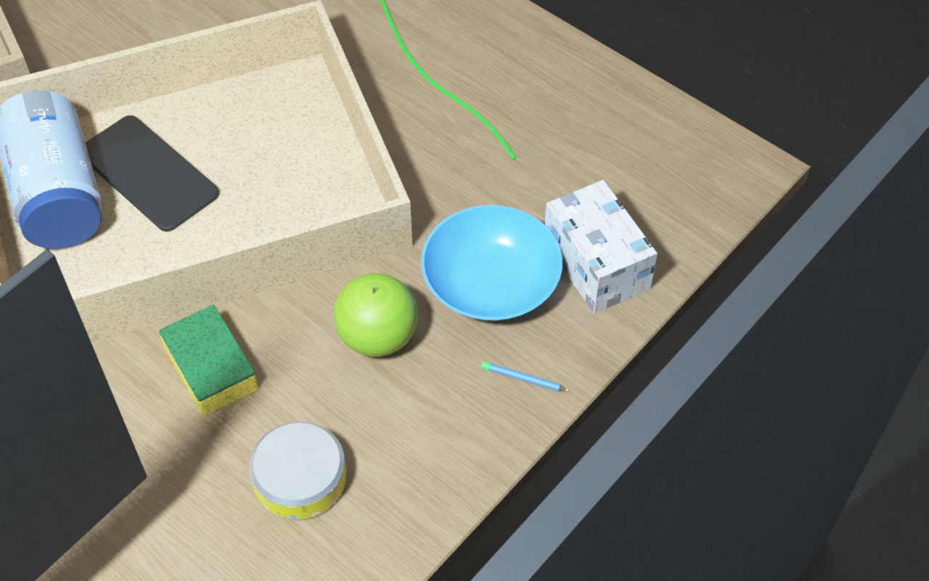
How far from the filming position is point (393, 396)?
129.7 centimetres

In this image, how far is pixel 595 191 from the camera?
1.358m

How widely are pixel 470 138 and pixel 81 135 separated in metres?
0.408

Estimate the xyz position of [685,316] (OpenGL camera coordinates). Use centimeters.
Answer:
(35.4, -4.1, -218.6)

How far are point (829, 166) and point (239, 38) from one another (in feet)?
4.074

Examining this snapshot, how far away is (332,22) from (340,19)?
1.1cm

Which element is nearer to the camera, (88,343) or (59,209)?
(88,343)

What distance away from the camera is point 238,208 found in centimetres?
142.1

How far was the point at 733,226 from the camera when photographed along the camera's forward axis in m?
1.412

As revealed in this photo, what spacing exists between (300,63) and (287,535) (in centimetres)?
57.5

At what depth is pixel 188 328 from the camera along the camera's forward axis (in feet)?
4.266

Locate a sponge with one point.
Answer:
(208, 359)

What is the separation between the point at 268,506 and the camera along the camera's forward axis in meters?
1.217

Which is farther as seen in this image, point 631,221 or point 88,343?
point 631,221

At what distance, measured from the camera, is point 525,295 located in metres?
1.355

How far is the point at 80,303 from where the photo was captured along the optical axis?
4.189ft

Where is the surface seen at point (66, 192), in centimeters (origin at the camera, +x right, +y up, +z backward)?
(-38.9, 9.5, -133.2)

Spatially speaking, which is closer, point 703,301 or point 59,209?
point 59,209
